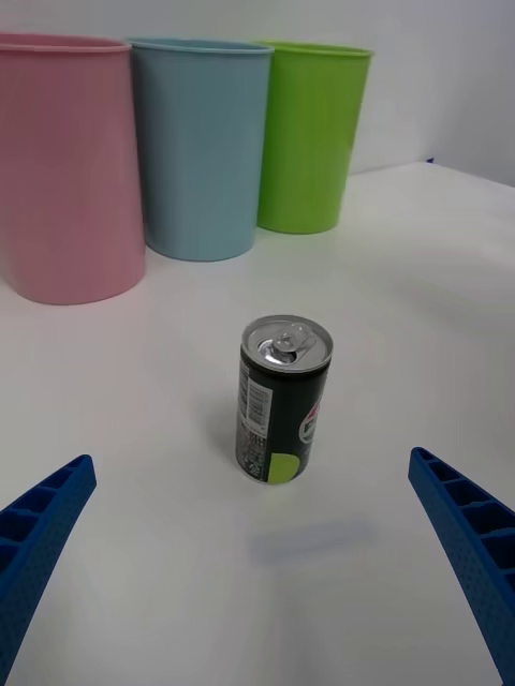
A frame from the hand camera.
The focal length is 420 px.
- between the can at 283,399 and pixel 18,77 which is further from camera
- pixel 18,77
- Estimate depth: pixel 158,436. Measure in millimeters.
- 310 millimeters
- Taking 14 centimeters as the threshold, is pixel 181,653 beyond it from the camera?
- yes
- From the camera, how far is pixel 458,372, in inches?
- 15.2 inches
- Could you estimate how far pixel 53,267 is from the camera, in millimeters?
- 410 millimeters
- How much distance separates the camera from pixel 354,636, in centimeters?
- 21.9 centimeters
